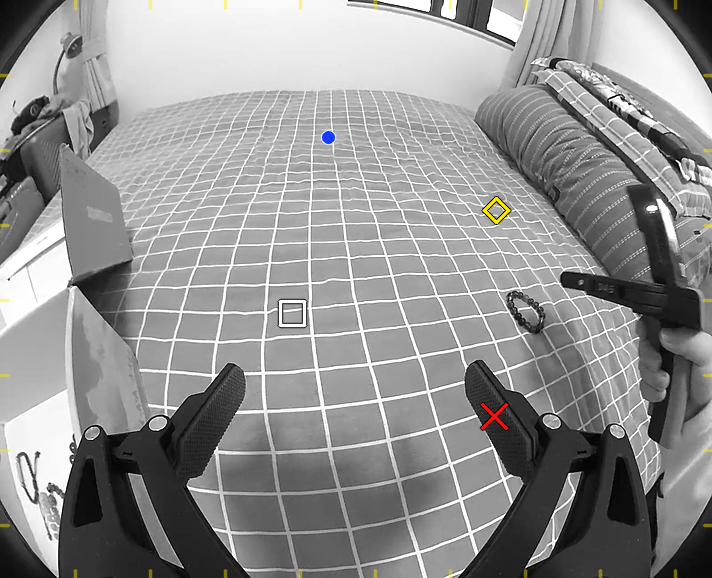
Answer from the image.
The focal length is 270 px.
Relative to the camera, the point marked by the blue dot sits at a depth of 0.617 m.
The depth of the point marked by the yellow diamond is 0.487 m.
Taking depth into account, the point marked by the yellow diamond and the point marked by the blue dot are 0.441 m apart.
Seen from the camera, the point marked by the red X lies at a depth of 0.080 m.
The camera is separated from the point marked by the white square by 0.277 m.
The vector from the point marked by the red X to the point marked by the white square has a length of 0.228 m.
